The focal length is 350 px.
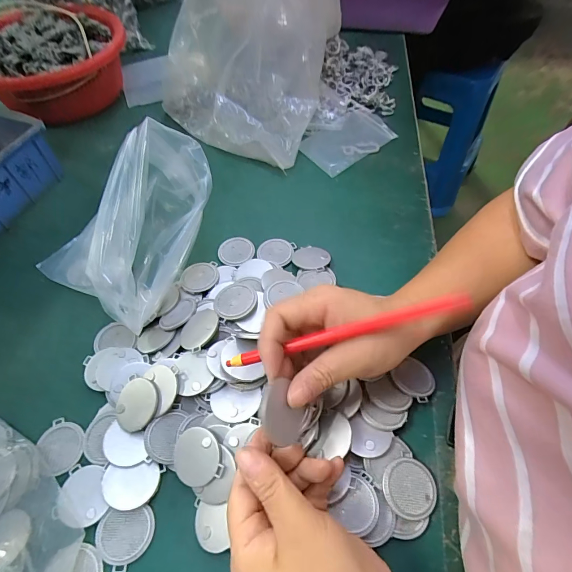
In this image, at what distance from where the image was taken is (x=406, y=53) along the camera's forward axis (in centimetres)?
59.9

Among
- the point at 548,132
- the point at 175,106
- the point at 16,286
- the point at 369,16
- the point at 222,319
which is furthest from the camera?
the point at 548,132

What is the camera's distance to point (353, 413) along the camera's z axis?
0.911ft

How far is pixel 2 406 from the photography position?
314 mm

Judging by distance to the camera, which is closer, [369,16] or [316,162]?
[316,162]

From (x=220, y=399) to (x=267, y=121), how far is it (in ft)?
1.339

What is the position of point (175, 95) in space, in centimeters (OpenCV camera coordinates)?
(-16.7, -28.9, 53.7)

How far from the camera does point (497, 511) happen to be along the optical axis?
181 millimetres

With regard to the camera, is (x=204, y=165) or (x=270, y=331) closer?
(x=270, y=331)

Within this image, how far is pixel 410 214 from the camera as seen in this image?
423 millimetres

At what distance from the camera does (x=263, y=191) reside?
44.2cm

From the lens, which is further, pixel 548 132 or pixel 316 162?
pixel 548 132

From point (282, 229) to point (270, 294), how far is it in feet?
0.356

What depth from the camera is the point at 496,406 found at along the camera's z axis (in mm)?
199

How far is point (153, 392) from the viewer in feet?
0.949

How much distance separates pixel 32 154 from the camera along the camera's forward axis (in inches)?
16.96

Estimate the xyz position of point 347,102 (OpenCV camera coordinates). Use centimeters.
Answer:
(9.2, -27.4, 52.8)

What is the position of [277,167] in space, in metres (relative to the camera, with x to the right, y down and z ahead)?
(-0.012, -0.158, 0.473)

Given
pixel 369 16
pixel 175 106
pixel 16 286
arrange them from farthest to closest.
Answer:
pixel 369 16, pixel 175 106, pixel 16 286

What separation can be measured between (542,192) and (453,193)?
1.146m

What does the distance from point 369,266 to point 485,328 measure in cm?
16.7

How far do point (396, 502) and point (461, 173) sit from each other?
1234mm

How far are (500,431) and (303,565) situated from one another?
0.125 m
